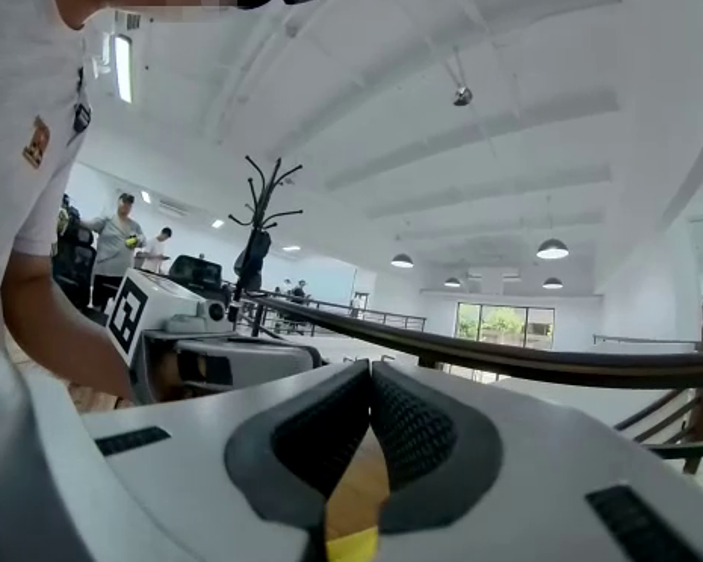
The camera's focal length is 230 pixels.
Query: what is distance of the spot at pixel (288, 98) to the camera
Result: 309 centimeters
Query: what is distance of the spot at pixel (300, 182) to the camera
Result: 583 centimeters
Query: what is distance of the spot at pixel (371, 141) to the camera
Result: 387 centimeters
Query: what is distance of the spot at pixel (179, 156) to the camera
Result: 437 centimeters
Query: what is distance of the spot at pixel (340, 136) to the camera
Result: 388 centimeters
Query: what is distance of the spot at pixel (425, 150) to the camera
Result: 378 centimeters
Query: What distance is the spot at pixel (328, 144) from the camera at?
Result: 417 centimeters
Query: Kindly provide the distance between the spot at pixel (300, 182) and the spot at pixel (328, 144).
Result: 191 centimeters
